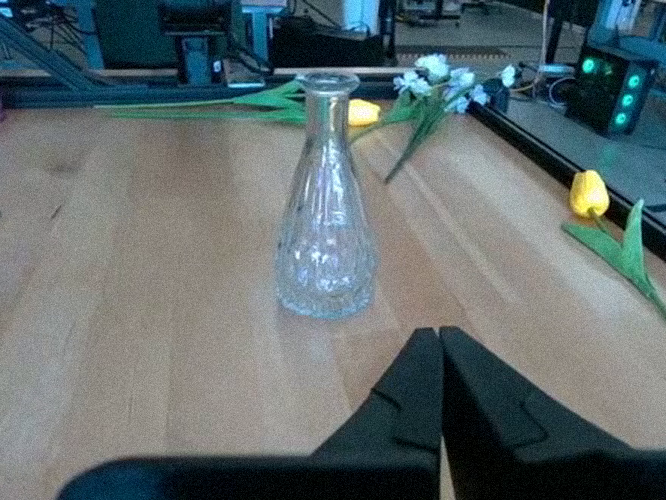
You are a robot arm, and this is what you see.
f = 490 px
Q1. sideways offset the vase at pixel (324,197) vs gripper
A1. 42mm to the left

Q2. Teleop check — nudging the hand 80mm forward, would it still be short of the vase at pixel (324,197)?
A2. yes

